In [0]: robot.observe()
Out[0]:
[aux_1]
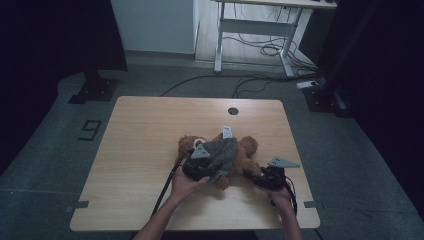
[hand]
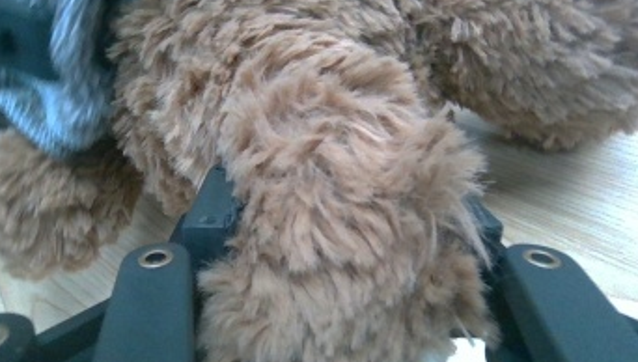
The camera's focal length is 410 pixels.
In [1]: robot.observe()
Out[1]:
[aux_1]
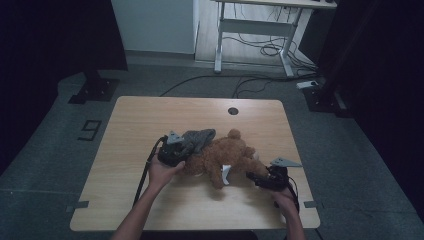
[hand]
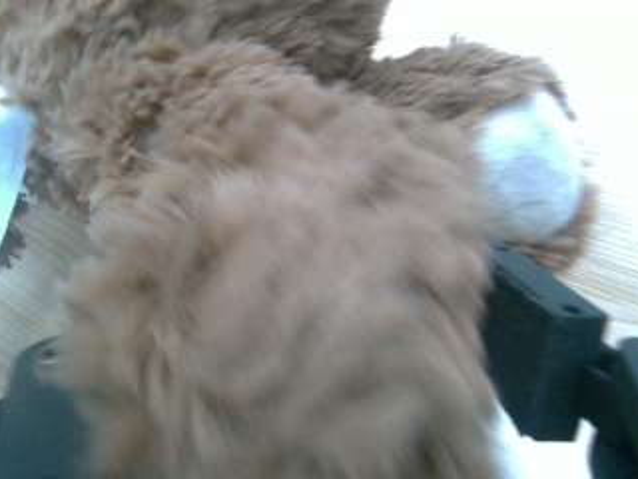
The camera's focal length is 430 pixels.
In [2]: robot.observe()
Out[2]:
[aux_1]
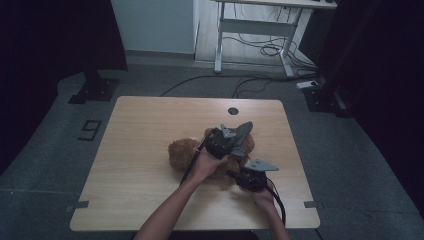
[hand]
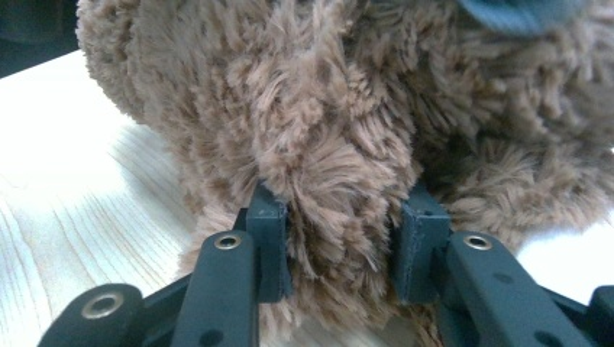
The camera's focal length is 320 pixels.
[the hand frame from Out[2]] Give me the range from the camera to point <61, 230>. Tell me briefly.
About 18.3 cm.

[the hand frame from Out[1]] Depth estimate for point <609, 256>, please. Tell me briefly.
Roughly 14.8 cm.

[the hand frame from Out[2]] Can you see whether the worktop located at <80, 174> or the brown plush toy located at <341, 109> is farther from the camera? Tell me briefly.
That's the worktop.

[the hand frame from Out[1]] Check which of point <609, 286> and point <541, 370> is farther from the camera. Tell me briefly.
Point <609, 286> is farther.

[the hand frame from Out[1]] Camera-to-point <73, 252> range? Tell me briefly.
About 20.6 cm from the camera.

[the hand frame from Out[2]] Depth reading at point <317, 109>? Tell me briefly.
Roughly 7.9 cm.

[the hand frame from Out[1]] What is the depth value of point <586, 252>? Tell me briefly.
Roughly 15.0 cm.

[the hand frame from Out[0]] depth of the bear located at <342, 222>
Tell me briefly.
6.8 cm or so.

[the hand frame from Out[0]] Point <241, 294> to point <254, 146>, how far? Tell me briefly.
Roughly 2.7 cm.

